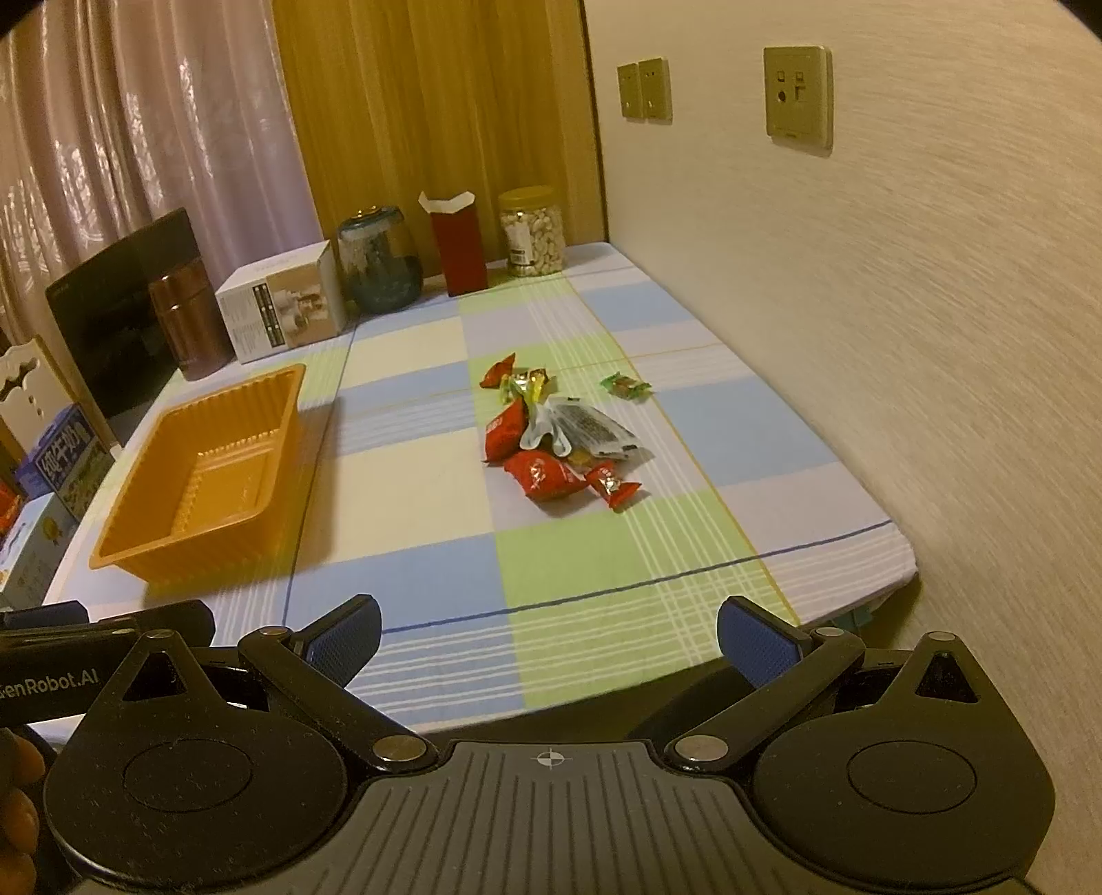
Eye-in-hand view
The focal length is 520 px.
Would the left-right distance between the brown canister located at (185, 303) and the small red candy located at (541, 474) start shrinking if the brown canister located at (185, 303) rolled toward the right of the picture? yes
Does the small red candy located at (541, 474) fail to be nearer the camera than the nut jar located at (529, 209)? no
With the camera turning leftward, would whatever is at the centre of the current view leave the shot earlier or later than the brown canister located at (185, 303)? earlier
Would the orange basket located at (200, 501) be right of centre in a horizontally flipped copy of this image? yes
If the small red candy located at (541, 474) were put where the brown canister located at (185, 303) is and the brown canister located at (185, 303) where the small red candy located at (541, 474) is, would the brown canister located at (185, 303) be moving toward the camera? yes
